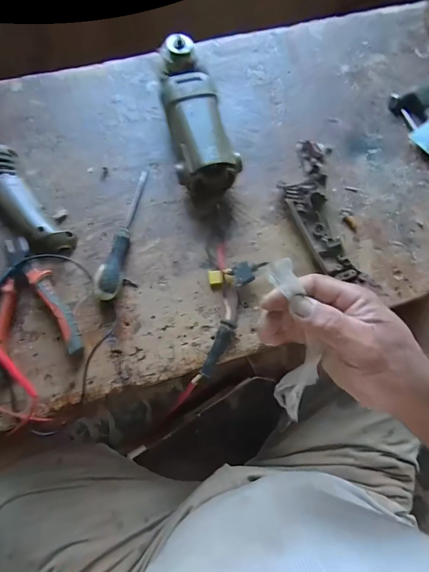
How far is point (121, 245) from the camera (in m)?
0.413
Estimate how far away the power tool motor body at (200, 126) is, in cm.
44.5
